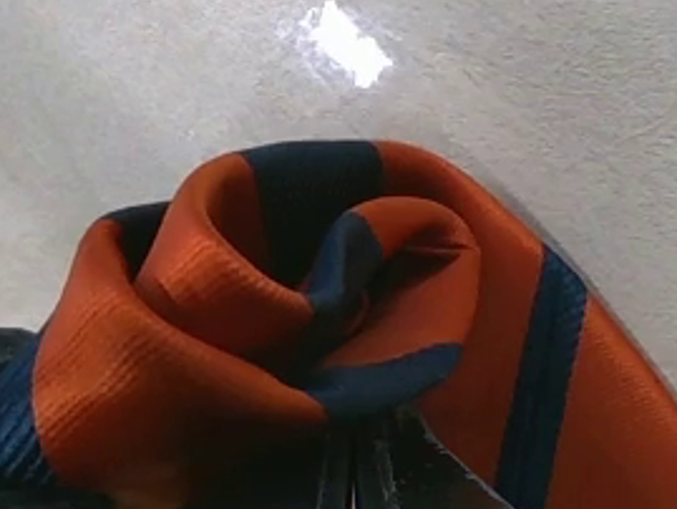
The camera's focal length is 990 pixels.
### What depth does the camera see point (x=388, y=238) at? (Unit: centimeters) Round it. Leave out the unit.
11

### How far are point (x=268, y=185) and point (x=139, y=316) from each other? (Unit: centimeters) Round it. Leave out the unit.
3

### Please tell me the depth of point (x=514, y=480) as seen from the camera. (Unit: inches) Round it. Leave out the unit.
5

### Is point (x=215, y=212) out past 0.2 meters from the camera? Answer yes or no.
no

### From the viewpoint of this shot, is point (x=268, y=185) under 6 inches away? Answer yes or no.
yes

